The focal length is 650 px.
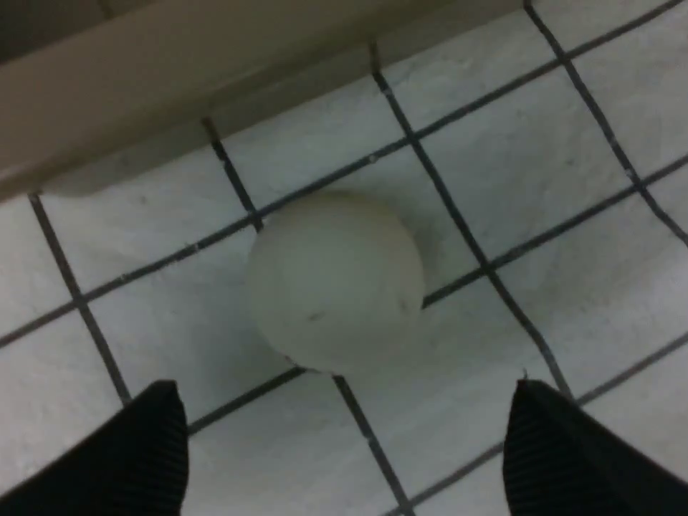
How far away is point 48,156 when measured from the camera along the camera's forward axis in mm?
82

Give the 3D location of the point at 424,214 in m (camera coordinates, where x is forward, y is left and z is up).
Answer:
(0.174, -0.022, 0.012)

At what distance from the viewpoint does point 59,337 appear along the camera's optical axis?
162 millimetres

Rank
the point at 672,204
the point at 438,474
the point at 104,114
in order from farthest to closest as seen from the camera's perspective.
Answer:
1. the point at 672,204
2. the point at 438,474
3. the point at 104,114

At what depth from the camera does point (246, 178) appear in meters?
0.174

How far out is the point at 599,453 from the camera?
0.290ft

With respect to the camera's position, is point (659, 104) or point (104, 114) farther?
point (659, 104)

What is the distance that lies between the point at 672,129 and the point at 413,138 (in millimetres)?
73

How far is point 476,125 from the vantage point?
182mm

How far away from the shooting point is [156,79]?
0.084m

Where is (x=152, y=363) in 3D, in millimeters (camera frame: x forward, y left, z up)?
(161, 48, -27)

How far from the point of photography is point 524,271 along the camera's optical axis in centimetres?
17.2

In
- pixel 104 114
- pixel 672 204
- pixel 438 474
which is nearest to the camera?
pixel 104 114

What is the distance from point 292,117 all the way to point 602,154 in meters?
0.087

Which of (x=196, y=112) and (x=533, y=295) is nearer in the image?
(x=196, y=112)

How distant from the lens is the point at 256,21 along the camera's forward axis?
0.087m

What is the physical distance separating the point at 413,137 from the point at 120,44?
0.107 metres

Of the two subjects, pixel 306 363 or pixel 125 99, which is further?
pixel 306 363

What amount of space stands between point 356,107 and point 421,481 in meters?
0.100

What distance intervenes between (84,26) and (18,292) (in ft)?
0.238

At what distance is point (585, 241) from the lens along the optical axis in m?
0.175

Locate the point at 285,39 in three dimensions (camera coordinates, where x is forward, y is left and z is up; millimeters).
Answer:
(88, 8, 30)

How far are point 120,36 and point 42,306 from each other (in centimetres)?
10.1
